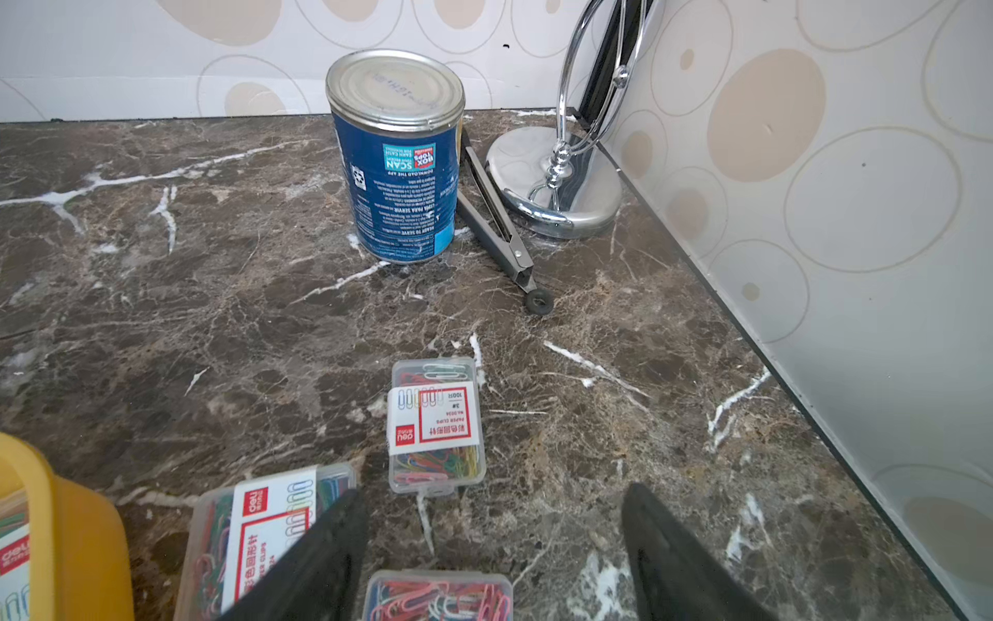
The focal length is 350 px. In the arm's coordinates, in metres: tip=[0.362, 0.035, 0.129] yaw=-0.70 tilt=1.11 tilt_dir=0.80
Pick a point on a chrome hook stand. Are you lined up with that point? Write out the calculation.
Chrome hook stand: at (556, 179)
Where the gripper would land, going straight down: (466, 547)
Gap right in the image ≈ 0.071 m
Gap up in the image ≈ 0.286 m
Image right, in the arm's axes = (cos(yaw), sin(yaw)) = (cos(-0.70), sin(-0.70)) = (0.765, -0.644)
Image up, in the arm's axes = (-sin(yaw), cos(yaw)) = (0.644, 0.765)
Move = gap right × image right + gap up × image up = 0.071 × (0.765, -0.644) + 0.286 × (0.644, 0.765) = (0.238, 0.173) m
Target = tip + move = (0.362, 0.035) + (0.238, 0.173) = (0.600, 0.208) m
Length of the move = √(0.238² + 0.173²) = 0.294 m
Lined up (within 0.02 m)? 0.294 ≥ 0.02, so no
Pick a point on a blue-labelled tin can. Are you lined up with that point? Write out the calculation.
Blue-labelled tin can: at (394, 93)
Where the gripper would land, going straight down: (466, 547)
Gap right in the image ≈ -0.064 m
Gap up in the image ≈ 0.208 m
Image right, in the arm's axes = (cos(yaw), sin(yaw)) = (cos(-0.70), sin(-0.70)) = (0.765, -0.644)
Image up, in the arm's axes = (-sin(yaw), cos(yaw)) = (0.644, 0.765)
Move = gap right × image right + gap up × image up = -0.064 × (0.765, -0.644) + 0.208 × (0.644, 0.765) = (0.085, 0.200) m
Target = tip + move = (0.362, 0.035) + (0.085, 0.200) = (0.447, 0.235) m
Length of the move = √(0.085² + 0.200²) = 0.217 m
Lined up (within 0.02 m)? 0.217 ≥ 0.02, so no
